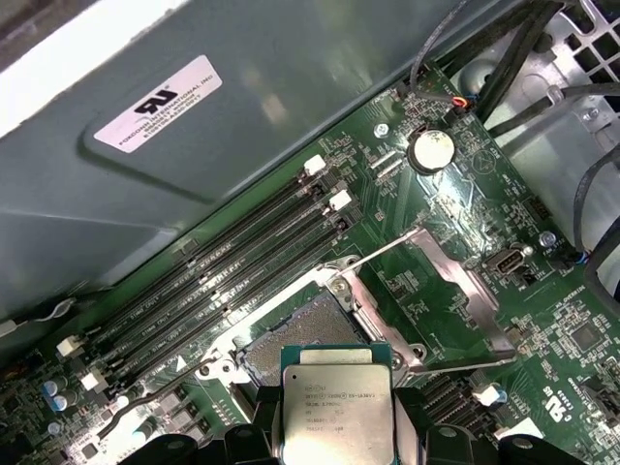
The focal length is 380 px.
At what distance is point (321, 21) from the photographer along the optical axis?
101 millimetres

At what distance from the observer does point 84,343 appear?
0.613 ft

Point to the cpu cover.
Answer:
(465, 292)

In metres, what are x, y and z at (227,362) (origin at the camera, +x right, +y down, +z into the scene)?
(-0.042, 0.063, 0.193)

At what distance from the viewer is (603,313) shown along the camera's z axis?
0.633 feet

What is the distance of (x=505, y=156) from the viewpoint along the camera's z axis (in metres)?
0.195

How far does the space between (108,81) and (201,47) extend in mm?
20

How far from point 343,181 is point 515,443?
130mm

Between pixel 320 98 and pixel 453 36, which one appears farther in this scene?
pixel 453 36

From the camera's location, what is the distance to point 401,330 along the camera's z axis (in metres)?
0.195

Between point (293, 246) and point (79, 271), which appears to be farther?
point (293, 246)

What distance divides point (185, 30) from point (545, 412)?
22.7 cm

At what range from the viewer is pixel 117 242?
156 mm

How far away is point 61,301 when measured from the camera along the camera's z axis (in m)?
0.177

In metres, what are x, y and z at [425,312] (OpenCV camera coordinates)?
(0.059, 0.038, 0.195)

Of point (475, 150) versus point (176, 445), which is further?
point (475, 150)

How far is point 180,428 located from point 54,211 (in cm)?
13.7

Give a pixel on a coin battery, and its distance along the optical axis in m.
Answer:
(431, 149), 0.191 m

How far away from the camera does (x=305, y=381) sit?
0.469ft
